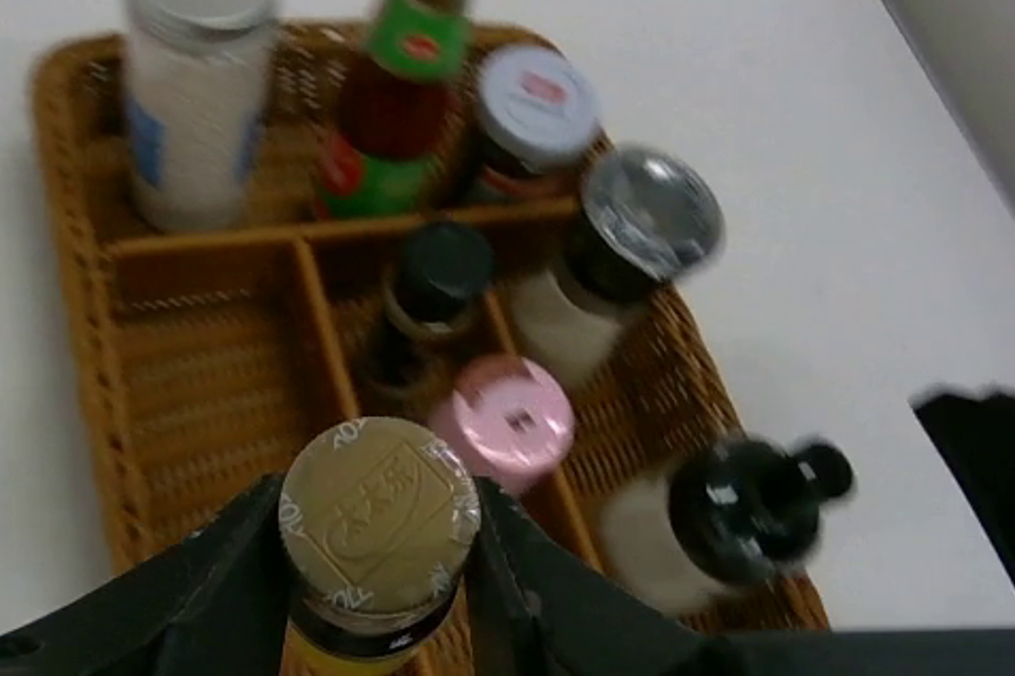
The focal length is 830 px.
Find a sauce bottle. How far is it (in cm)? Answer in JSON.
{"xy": [384, 137], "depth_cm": 36.5}
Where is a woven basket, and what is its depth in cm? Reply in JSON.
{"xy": [213, 343], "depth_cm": 40.9}
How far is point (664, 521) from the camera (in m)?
0.33
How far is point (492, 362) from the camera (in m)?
0.32
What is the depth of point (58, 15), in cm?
47.4
